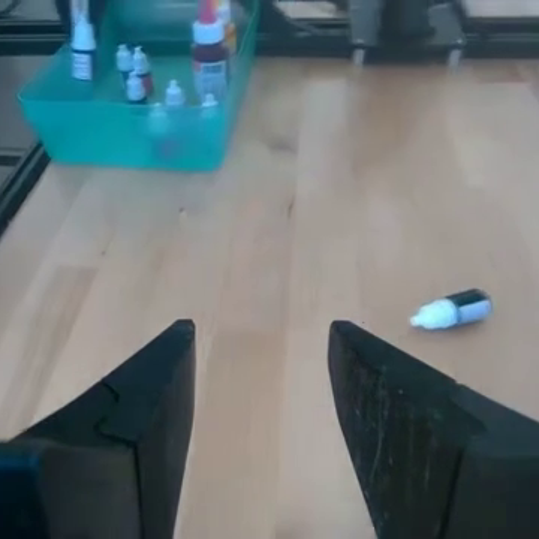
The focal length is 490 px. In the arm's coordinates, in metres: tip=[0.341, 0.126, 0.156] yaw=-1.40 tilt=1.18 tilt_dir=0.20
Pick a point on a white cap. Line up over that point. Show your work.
White cap: pixel (174, 92)
Where the gripper would land: below the picture
Offset right in the picture ≈ -0.058 m
Offset up in the picture ≈ 0.380 m
Picture right, in the arm's axes = (cos(yaw), sin(yaw)) = (cos(-1.40), sin(-1.40)) = (0.170, -0.985)
Picture up, in the arm's axes = (-sin(yaw), cos(yaw)) = (0.985, 0.170)
Move = offset right × picture right + offset up × picture up = -0.058 × (0.170, -0.985) + 0.380 × (0.985, 0.170) = (0.364, 0.122) m
Goal = tip + move = (0.341, 0.126) + (0.364, 0.122) = (0.705, 0.248) m
Length of the move = √(0.364² + 0.122²) = 0.384 m
Already lined up (within 0.02 m)? 0.384 ≥ 0.02, so no
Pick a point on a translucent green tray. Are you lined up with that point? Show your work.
Translucent green tray: pixel (101, 132)
Where the gripper would land: below the picture
Offset right in the picture ≈ -0.119 m
Offset up in the picture ≈ 0.322 m
Picture right, in the arm's axes = (cos(yaw), sin(yaw)) = (cos(-1.40), sin(-1.40)) = (0.170, -0.985)
Picture up, in the arm's axes = (-sin(yaw), cos(yaw)) = (0.985, 0.170)
Move = offset right × picture right + offset up × picture up = -0.119 × (0.170, -0.985) + 0.322 × (0.985, 0.170) = (0.297, 0.172) m
Goal = tip + move = (0.341, 0.126) + (0.297, 0.172) = (0.638, 0.298) m
Length of the move = √(0.297² + 0.172²) = 0.343 m
Lined up (within 0.02 m)? 0.343 ≥ 0.02, so no
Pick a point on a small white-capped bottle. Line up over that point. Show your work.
Small white-capped bottle: pixel (463, 307)
Where the gripper would land: below the picture
Offset right in the picture ≈ 0.130 m
Offset up in the picture ≈ 0.133 m
Picture right, in the arm's axes = (cos(yaw), sin(yaw)) = (cos(-1.40), sin(-1.40)) = (0.170, -0.985)
Picture up, in the arm's axes = (-sin(yaw), cos(yaw)) = (0.985, 0.170)
Move = offset right × picture right + offset up × picture up = 0.130 × (0.170, -0.985) + 0.133 × (0.985, 0.170) = (0.153, -0.105) m
Goal = tip + move = (0.341, 0.126) + (0.153, -0.105) = (0.494, 0.021) m
Length of the move = √(0.153² + (-0.105)²) = 0.186 m
Already lined up (within 0.02 m)? 0.186 ≥ 0.02, so no
